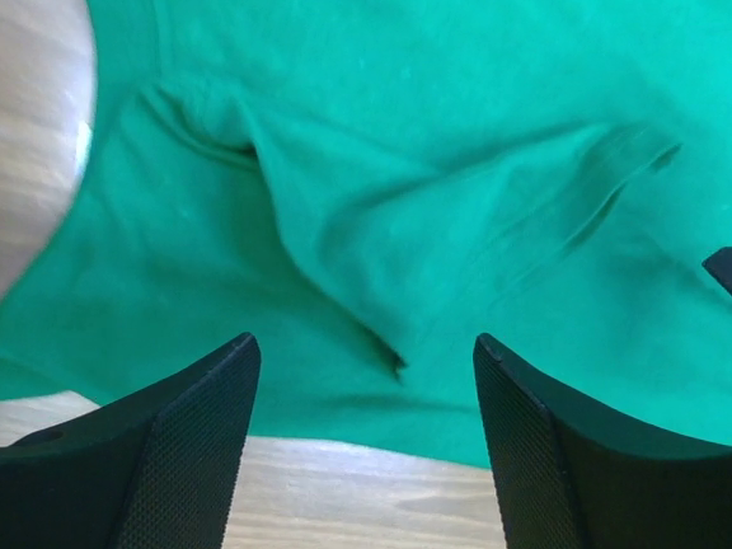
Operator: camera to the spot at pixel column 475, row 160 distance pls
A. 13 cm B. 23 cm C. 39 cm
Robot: B
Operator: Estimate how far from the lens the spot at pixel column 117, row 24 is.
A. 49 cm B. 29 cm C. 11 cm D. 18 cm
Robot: D
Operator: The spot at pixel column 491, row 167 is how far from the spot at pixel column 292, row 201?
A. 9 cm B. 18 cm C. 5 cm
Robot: A
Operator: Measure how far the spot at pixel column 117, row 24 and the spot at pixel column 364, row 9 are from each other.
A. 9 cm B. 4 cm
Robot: A
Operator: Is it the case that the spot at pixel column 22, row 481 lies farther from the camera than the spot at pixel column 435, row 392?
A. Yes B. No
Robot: B
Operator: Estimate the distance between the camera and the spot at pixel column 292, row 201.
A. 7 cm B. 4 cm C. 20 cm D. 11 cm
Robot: C
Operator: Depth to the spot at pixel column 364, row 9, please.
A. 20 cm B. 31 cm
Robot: A
